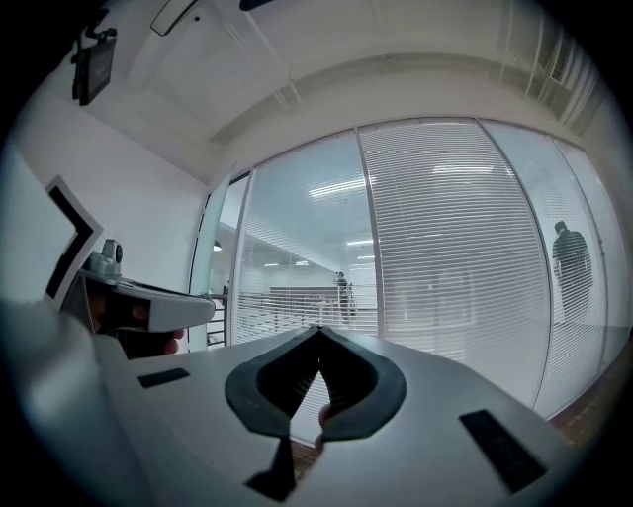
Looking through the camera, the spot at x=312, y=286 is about 767 millimetres away.
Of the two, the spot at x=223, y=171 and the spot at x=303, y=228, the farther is the spot at x=223, y=171.
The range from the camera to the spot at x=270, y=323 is 816 millimetres.
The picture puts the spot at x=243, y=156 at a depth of 1178 millimetres.
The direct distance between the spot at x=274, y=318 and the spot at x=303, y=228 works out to 555 millimetres.
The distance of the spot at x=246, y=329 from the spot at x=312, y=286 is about 564 millimetres.
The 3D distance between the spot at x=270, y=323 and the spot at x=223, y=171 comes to 1567 millimetres.
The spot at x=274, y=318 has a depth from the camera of 813 millimetres.
